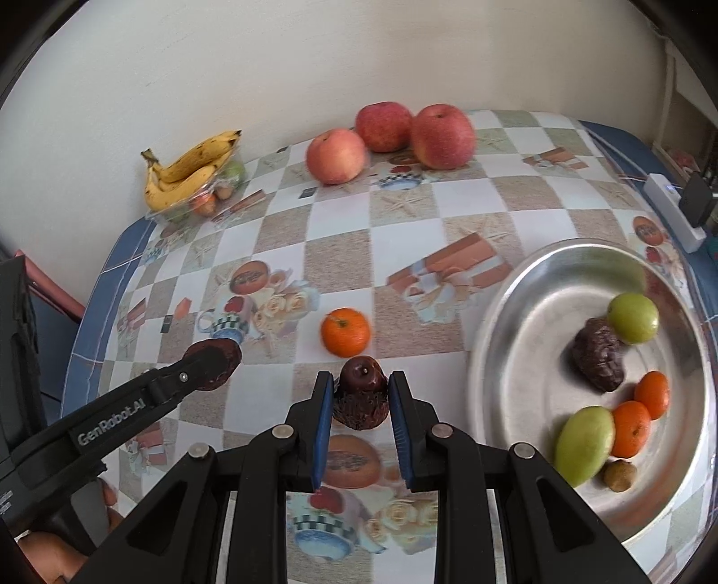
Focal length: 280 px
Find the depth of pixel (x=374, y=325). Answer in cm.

About 21.1 cm from the camera.

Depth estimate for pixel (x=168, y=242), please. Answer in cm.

About 38.5 cm.

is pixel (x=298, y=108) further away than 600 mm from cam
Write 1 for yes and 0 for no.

0

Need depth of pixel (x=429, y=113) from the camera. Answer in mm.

Roughly 236 mm.

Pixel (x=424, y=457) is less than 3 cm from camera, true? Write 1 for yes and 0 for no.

0

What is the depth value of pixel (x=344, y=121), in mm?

Its depth is about 370 mm.

